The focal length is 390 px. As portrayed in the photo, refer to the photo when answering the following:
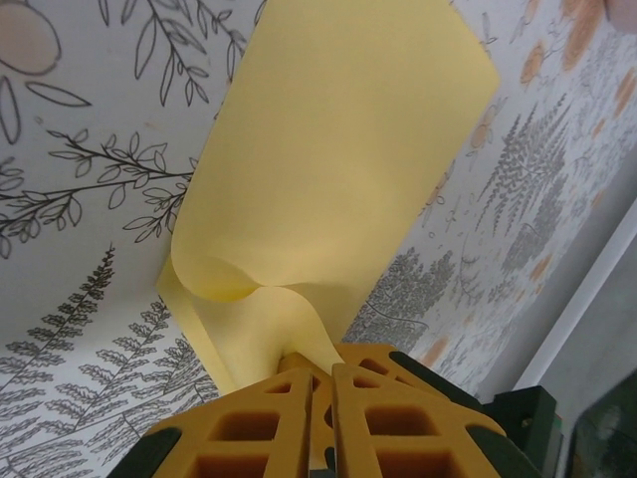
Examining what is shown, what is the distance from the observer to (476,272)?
28.6 cm

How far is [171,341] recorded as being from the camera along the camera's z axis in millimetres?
106

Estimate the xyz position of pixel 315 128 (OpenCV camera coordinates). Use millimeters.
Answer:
(0, -29, 105)

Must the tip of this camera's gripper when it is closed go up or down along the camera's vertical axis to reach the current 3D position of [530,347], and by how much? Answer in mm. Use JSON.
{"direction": "down", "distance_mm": 157}

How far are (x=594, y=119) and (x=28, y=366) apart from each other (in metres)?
0.398

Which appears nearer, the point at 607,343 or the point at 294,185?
the point at 294,185

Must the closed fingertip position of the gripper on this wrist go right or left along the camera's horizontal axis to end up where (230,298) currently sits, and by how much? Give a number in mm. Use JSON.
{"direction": "left", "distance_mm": 26}

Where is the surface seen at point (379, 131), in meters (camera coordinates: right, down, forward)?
(0.021, -0.034, 0.124)

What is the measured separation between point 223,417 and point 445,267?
0.618ft

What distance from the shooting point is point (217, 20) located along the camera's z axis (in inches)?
2.91

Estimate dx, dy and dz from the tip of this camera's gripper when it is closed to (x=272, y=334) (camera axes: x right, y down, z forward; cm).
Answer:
(-1.6, -0.3, 3.7)

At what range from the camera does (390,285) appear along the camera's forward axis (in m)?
0.189

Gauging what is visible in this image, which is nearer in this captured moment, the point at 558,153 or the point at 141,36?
the point at 141,36

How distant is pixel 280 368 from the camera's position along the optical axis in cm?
13.8

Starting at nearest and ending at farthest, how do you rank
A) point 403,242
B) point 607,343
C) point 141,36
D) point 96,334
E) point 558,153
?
point 141,36 < point 96,334 < point 403,242 < point 558,153 < point 607,343

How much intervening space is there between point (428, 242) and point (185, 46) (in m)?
0.153

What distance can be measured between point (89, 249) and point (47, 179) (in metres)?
0.016

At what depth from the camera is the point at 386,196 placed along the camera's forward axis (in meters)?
0.145

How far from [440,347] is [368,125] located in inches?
9.80

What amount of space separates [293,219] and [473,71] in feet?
0.304

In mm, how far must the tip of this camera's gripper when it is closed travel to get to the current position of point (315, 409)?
41

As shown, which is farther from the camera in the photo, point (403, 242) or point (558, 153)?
point (558, 153)

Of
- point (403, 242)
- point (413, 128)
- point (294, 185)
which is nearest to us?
point (294, 185)

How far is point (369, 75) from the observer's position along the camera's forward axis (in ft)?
0.357

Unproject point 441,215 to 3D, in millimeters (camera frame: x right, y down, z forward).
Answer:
(62, -12, 192)

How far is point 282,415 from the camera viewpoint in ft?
0.223

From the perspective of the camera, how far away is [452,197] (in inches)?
7.50
